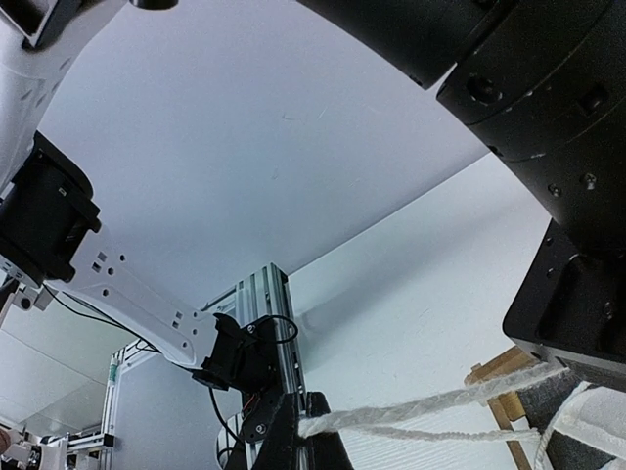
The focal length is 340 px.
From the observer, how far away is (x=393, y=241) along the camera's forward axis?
0.501 metres

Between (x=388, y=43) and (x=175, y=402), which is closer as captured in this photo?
(x=388, y=43)

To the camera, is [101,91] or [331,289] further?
[331,289]

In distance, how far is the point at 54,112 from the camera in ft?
1.130

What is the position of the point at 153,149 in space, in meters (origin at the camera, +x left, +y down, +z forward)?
(0.208, -0.117, 0.415)

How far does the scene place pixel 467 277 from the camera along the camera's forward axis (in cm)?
39.1

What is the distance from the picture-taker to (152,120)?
388 mm

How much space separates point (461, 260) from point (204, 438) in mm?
474

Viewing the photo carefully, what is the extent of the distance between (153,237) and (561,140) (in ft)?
1.815

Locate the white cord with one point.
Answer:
[469, 390]

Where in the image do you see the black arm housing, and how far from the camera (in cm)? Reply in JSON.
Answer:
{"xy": [548, 117], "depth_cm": 4.2}

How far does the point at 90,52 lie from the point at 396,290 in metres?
0.507

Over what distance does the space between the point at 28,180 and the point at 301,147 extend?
0.341 meters

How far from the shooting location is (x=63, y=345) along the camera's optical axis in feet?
4.069

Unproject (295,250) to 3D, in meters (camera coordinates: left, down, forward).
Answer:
(0.017, 0.025, 0.579)

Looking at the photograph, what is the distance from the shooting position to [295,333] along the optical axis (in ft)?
1.596

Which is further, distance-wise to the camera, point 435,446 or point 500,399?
point 435,446

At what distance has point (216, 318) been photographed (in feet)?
1.220

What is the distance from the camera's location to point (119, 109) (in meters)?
0.366
